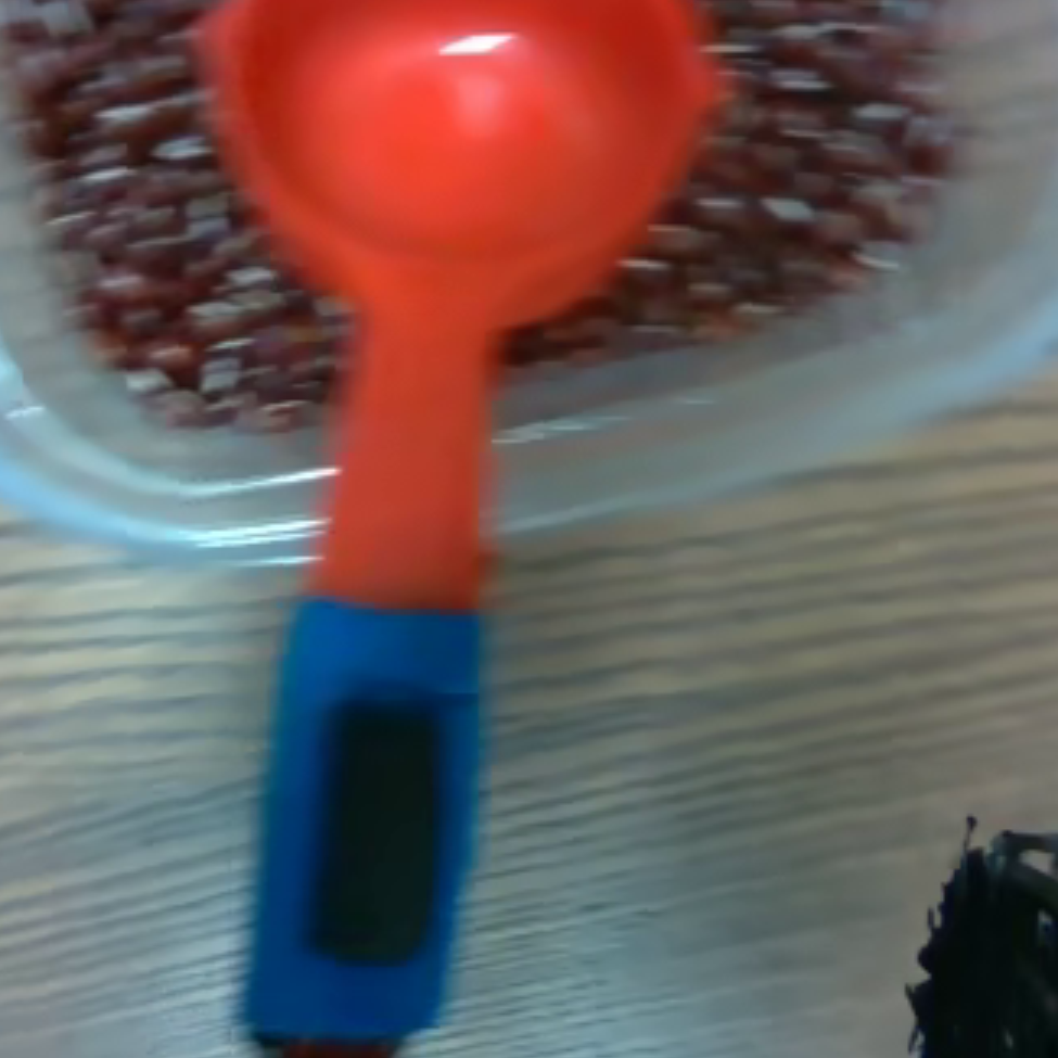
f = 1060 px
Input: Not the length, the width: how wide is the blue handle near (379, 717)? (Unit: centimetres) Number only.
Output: 2.2
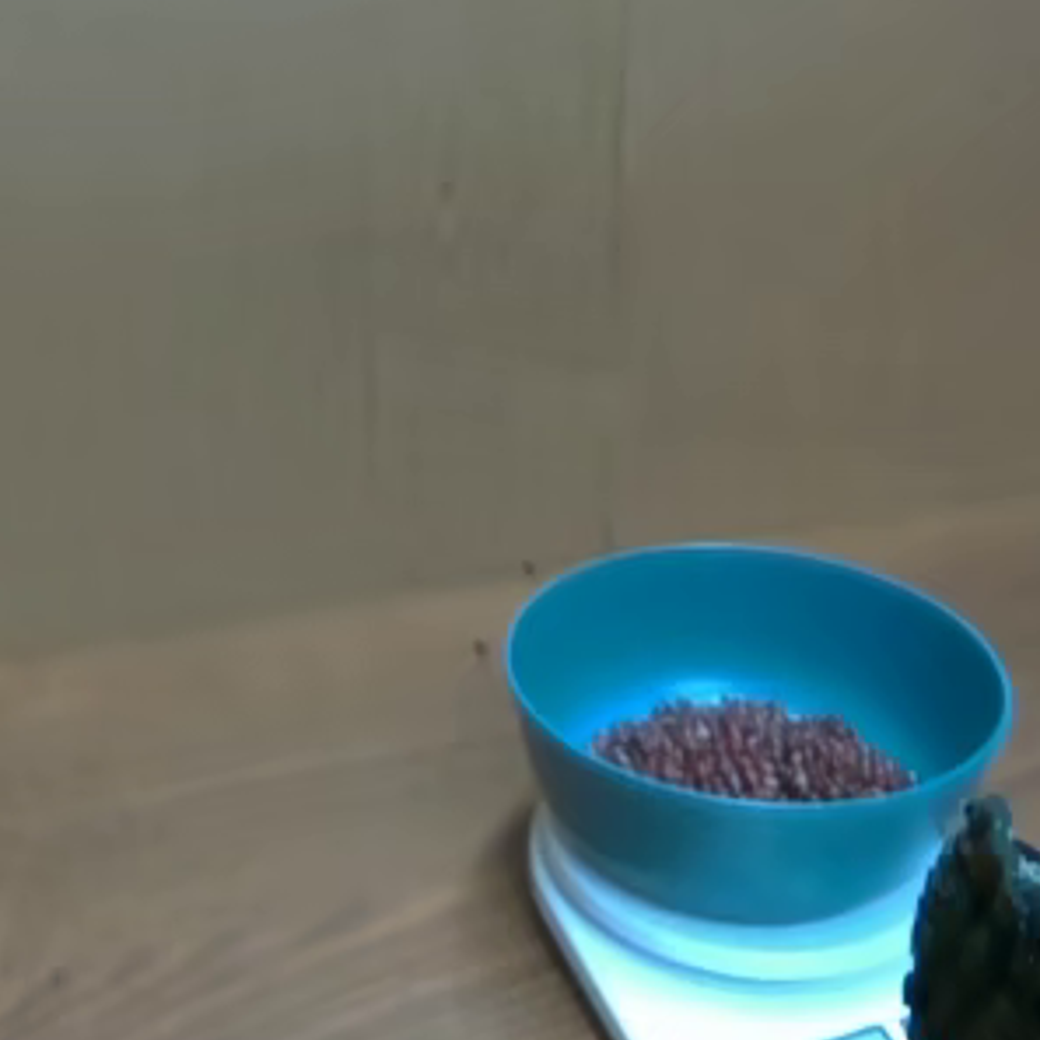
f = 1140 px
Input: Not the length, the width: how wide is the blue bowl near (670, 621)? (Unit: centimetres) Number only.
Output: 15.3
